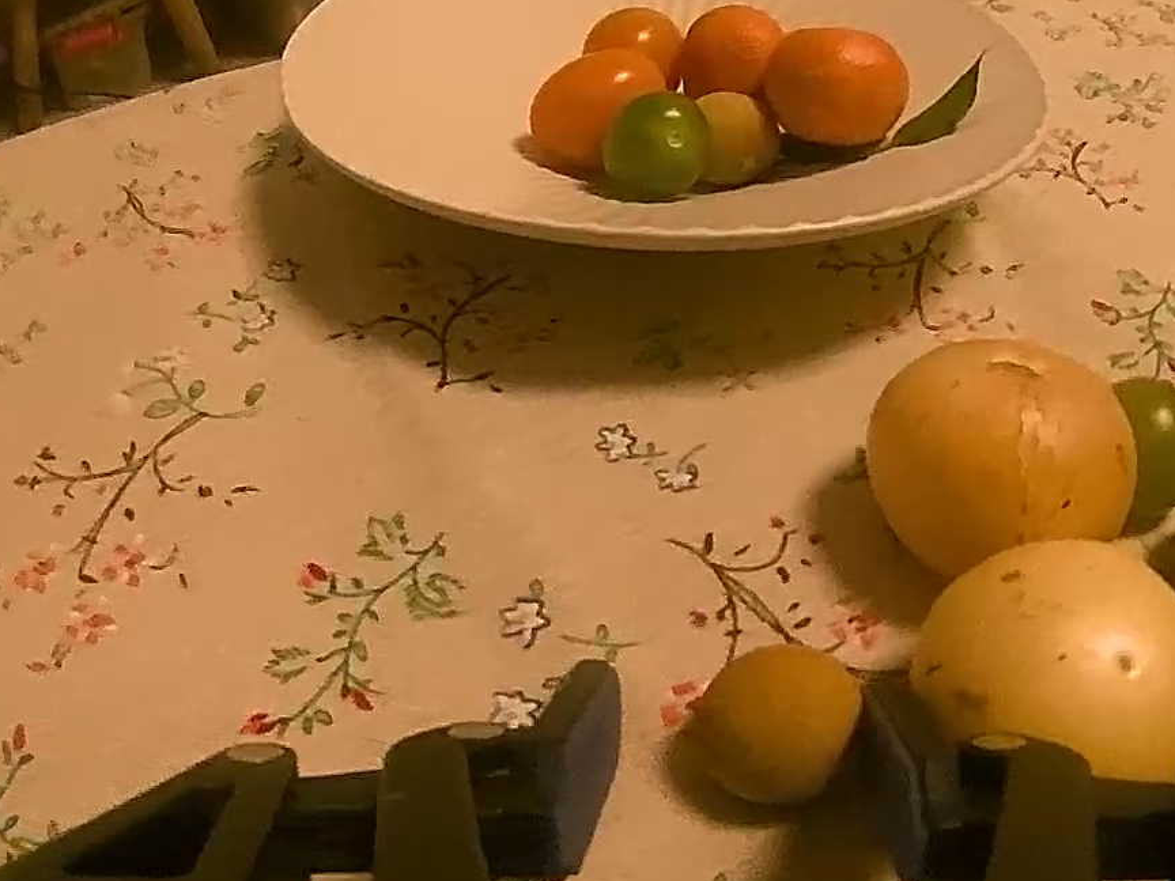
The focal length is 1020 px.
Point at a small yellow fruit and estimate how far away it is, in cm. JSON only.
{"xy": [779, 721], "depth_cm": 14.5}
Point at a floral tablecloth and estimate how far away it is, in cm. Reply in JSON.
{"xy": [90, 483], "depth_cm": 18.4}
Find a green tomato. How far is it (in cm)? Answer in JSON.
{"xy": [1167, 442], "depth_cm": 19.9}
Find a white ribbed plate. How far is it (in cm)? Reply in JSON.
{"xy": [444, 75], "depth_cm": 27.7}
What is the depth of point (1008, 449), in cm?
16.6
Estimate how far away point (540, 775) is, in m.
0.107
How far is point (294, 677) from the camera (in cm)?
16.2
